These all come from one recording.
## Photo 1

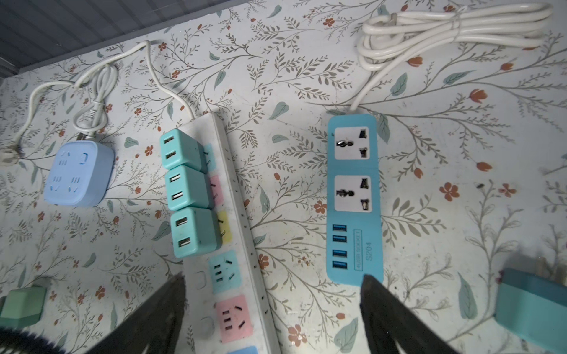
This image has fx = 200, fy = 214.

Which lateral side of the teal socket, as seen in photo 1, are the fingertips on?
Right.

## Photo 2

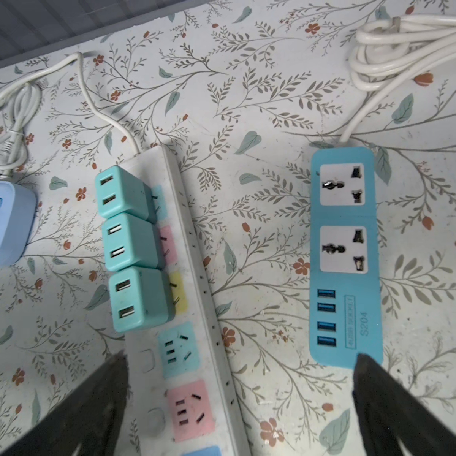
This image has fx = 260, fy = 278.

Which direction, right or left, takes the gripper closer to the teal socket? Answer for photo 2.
Left.

